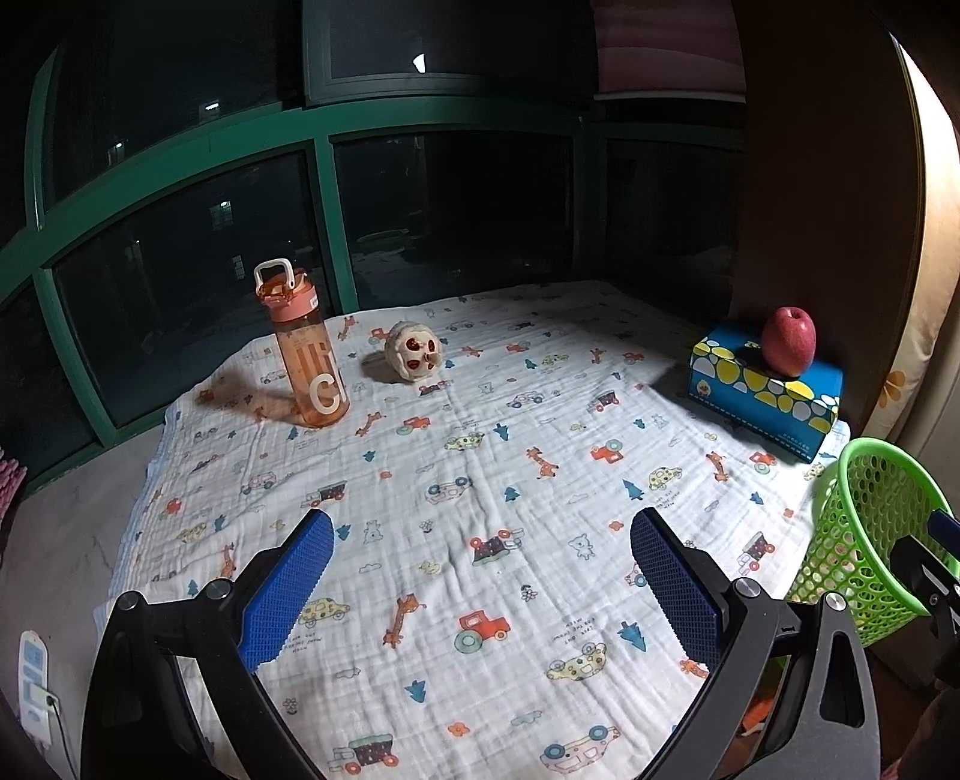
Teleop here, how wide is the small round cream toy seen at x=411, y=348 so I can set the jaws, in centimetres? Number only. 9.3
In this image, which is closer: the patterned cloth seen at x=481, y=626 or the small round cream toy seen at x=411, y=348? patterned cloth
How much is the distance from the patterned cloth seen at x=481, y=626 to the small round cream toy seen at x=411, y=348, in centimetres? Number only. 38.7
